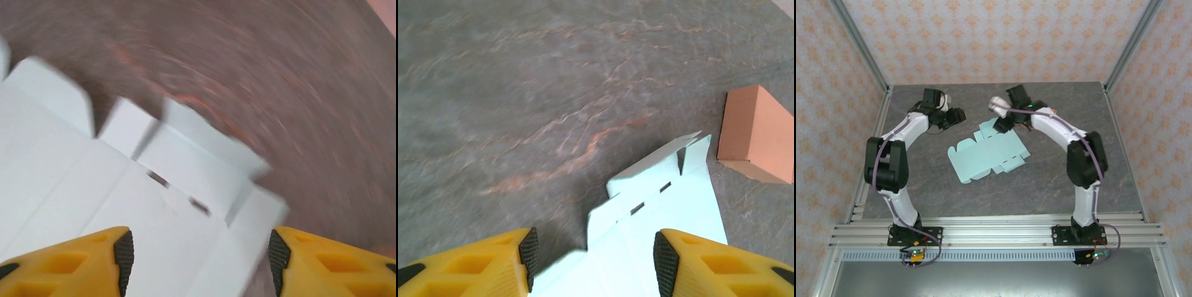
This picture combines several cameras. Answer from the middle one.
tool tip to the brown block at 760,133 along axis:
0.224 m
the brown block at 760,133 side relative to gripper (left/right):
right
